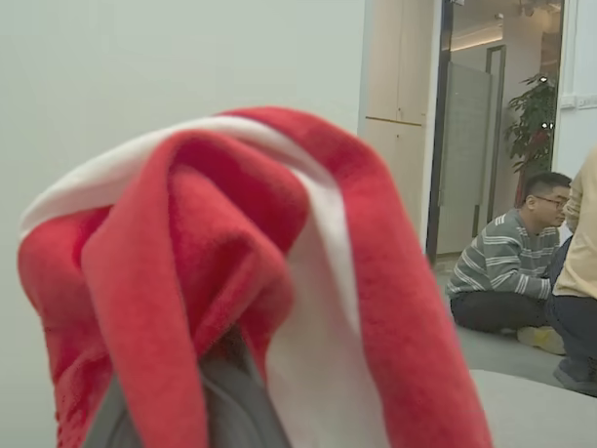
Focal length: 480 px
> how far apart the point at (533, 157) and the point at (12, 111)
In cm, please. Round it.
approx. 436 centimeters
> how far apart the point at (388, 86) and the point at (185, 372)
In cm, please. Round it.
approx. 396 centimeters
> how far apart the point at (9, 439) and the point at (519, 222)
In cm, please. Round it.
approx. 229 centimeters
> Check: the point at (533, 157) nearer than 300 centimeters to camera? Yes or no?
no
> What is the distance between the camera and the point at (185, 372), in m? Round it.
approx. 0.07 meters
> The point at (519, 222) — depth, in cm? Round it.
approx. 244 centimeters
